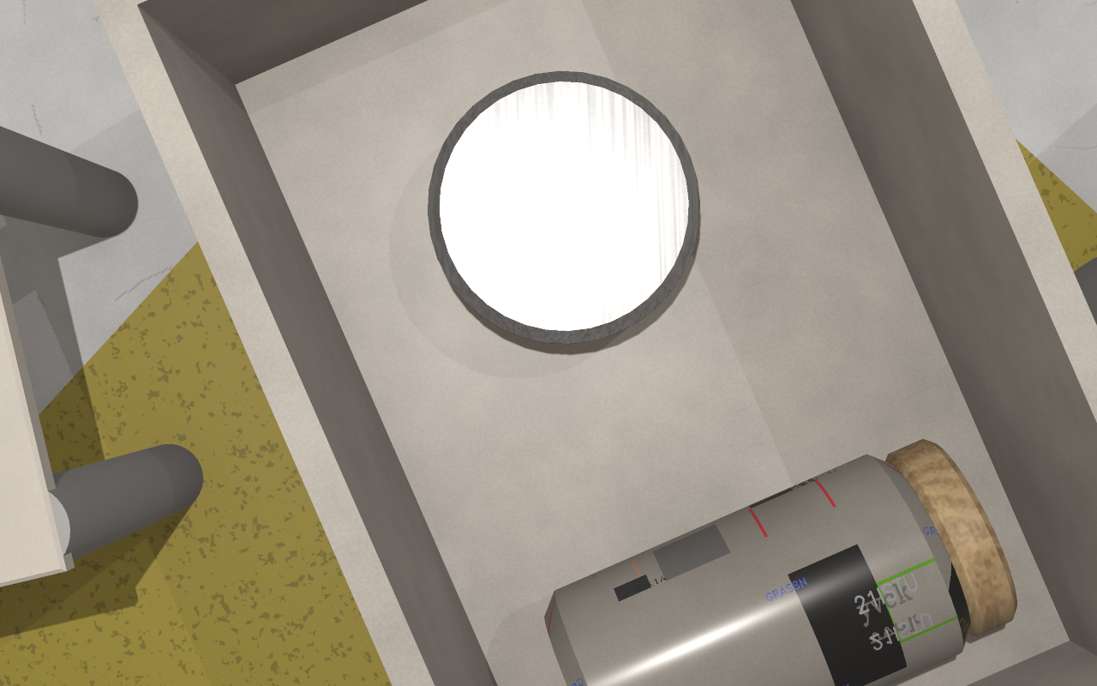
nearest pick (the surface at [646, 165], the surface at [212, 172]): the surface at [212, 172]
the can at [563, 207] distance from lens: 46 cm
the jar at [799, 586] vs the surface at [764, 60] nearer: the jar at [799, 586]
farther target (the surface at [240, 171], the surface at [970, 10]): the surface at [970, 10]
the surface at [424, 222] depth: 49 cm
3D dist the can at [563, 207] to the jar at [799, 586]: 13 cm
